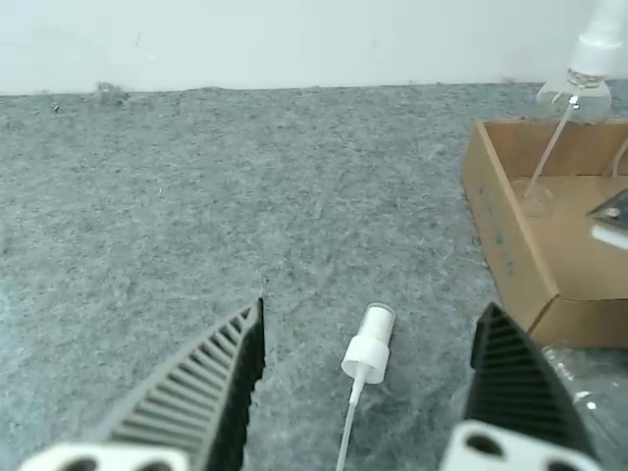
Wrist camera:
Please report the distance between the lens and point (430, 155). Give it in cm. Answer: 32.1 cm.
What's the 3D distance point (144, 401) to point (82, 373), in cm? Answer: 18.2 cm.
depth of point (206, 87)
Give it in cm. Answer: 38.6 cm.
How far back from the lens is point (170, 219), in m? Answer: 0.295 m.
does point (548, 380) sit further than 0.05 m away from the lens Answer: Yep.
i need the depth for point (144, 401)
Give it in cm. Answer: 8.4 cm.
